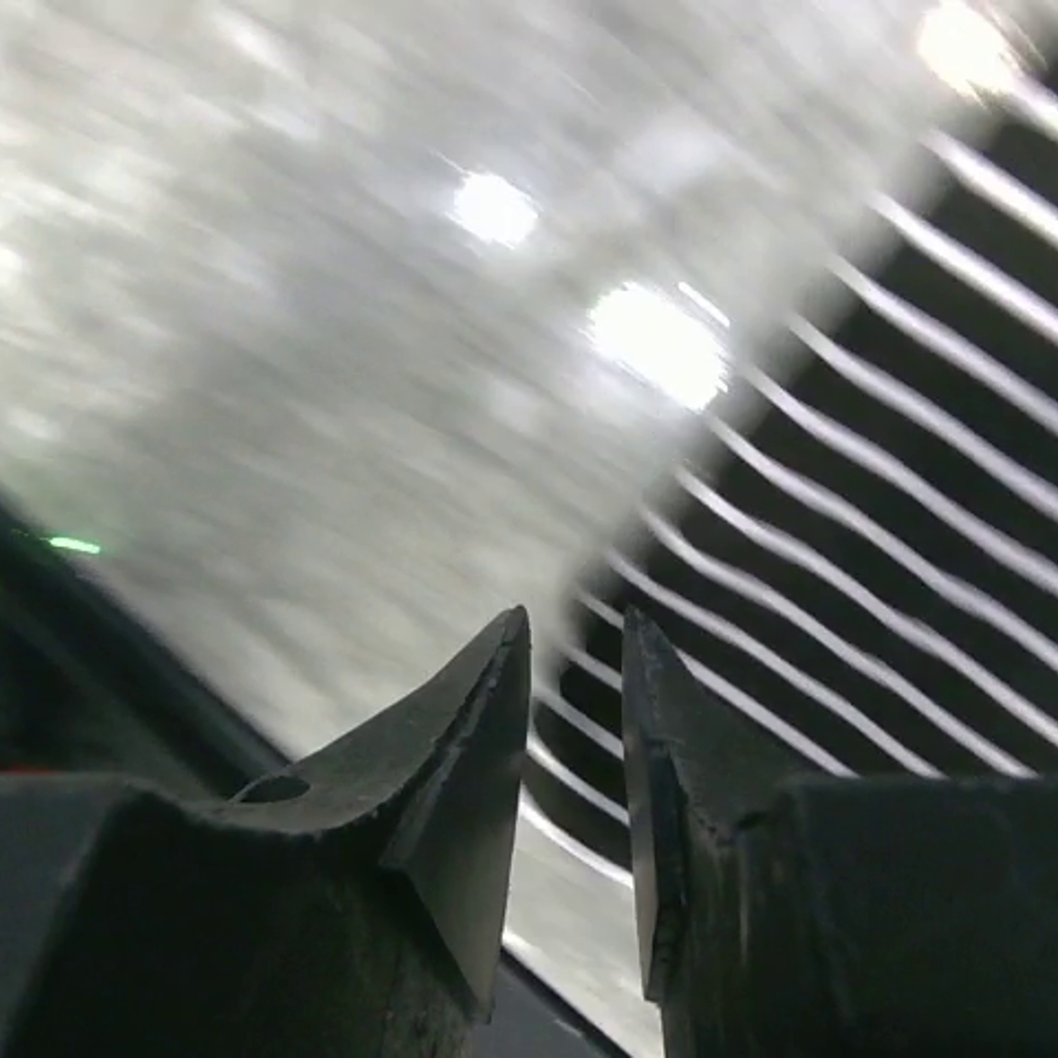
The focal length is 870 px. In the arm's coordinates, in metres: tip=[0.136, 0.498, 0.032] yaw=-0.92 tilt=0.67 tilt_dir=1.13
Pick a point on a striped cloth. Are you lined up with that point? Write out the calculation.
Striped cloth: pixel (990, 545)
Where the gripper would land if it went straight down: (603, 602)
Offset right in the picture ≈ 0.065 m
Offset up in the picture ≈ 0.018 m
Picture right, in the arm's axes = (cos(yaw), sin(yaw)) = (cos(-0.92), sin(-0.92)) = (0.606, -0.796)
Picture up, in the arm's axes = (-sin(yaw), cos(yaw)) = (0.796, 0.606)
Move = offset right × picture right + offset up × picture up = 0.065 × (0.606, -0.796) + 0.018 × (0.796, 0.606) = (0.054, -0.041) m
Target = tip + move = (0.136, 0.498) + (0.054, -0.041) = (0.190, 0.457) m
Distance to move = √(0.054² + (-0.041)²) = 0.068 m
Lined up (within 0.02 m)? 0.068 ≥ 0.02, so no
